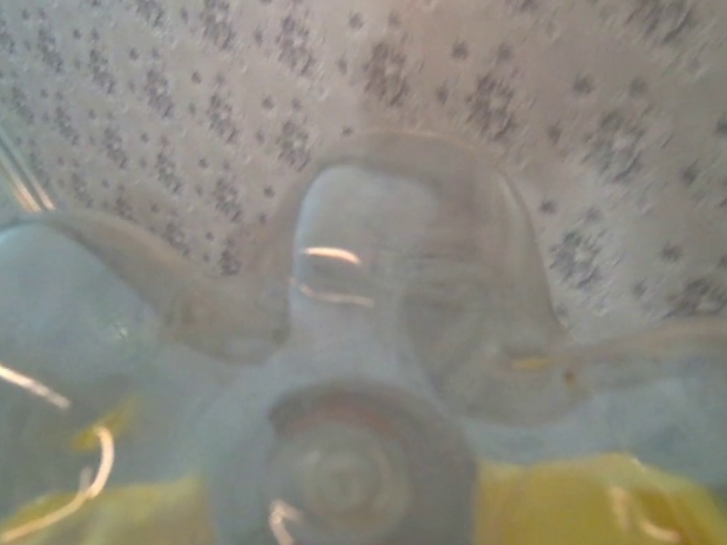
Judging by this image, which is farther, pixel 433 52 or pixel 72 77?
pixel 72 77

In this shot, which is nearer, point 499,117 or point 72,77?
point 499,117

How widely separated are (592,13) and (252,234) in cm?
36.9

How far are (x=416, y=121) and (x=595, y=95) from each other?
0.13 m

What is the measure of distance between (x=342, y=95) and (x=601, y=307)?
26.6 centimetres

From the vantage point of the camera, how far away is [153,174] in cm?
61.0

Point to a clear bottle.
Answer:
[349, 369]

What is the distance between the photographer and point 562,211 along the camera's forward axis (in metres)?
0.40

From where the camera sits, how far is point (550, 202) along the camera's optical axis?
40.4cm

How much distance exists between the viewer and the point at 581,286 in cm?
42.0

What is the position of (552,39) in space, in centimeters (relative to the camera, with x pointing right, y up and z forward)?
(12.3, 15.1, 35.7)

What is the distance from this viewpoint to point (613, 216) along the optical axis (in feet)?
1.27

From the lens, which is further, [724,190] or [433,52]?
[433,52]

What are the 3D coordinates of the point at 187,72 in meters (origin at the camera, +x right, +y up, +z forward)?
(-0.171, 0.195, 0.519)

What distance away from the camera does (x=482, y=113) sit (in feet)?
1.31

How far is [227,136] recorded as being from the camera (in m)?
0.53

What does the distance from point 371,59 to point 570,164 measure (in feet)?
0.56

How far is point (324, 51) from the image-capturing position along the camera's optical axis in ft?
1.44
